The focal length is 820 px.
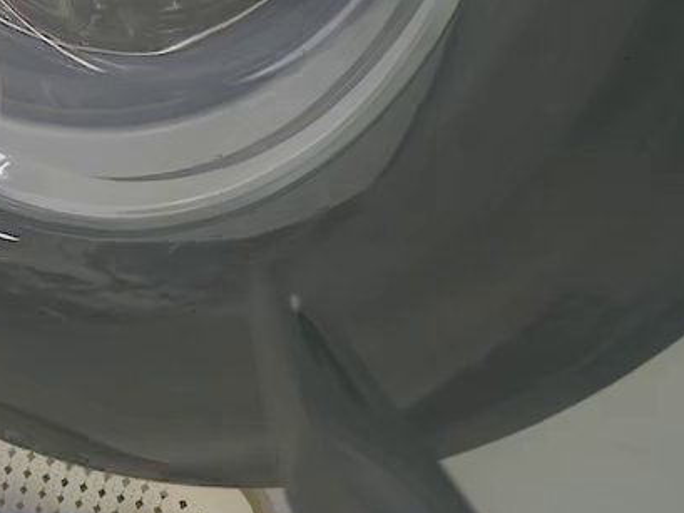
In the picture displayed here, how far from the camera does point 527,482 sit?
2.610 feet

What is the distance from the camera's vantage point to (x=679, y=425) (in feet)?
3.100

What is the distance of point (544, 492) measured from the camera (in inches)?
31.25

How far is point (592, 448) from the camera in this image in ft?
2.832

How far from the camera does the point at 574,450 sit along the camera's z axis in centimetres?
85.2
